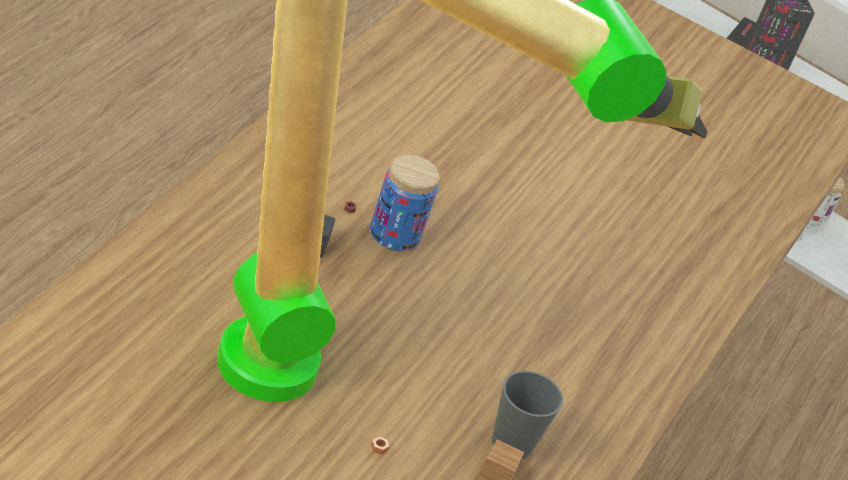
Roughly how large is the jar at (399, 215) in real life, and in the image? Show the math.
Physical size ≈ 13.6 cm
Edge pixels: (389, 248), (419, 157)
Size in the image = √((419 - 389)² + (248 - 157)²) = 96 px
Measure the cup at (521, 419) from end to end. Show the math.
Physical size ≈ 10.0 cm
Edge pixels: (510, 445), (541, 374)
Size in the image = √((541 - 510)² + (445 - 374)²) = 77 px
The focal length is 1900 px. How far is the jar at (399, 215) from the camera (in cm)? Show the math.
Depth = focal length · physical size / size in the image = 1900 · 13.6 / 96 = 269.2 cm
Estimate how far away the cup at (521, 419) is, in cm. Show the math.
Depth = focal length · physical size / size in the image = 1900 · 10.0 / 77 = 246.8 cm
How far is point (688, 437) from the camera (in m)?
3.671
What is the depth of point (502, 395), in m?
2.395
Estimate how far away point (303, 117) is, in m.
2.116
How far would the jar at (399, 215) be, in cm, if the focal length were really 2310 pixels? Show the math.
Depth = focal length · physical size / size in the image = 2310 · 13.6 / 96 = 327.2 cm
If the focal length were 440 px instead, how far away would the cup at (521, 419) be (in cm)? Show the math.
Depth = focal length · physical size / size in the image = 440 · 10.0 / 77 = 57.1 cm
